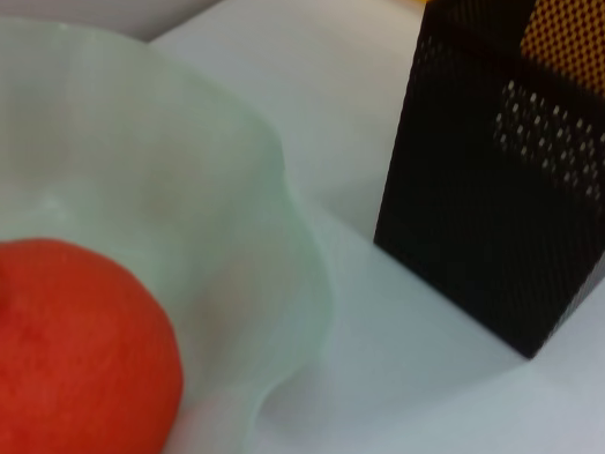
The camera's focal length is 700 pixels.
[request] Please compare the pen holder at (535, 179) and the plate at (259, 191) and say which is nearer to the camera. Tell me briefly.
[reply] That's the pen holder.
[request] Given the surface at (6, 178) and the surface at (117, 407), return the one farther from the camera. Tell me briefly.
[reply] That's the surface at (6, 178).
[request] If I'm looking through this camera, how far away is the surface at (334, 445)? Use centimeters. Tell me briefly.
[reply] 22.7 cm, roughly.
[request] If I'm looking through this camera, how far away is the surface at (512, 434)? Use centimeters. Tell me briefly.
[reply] About 23.2 cm from the camera.
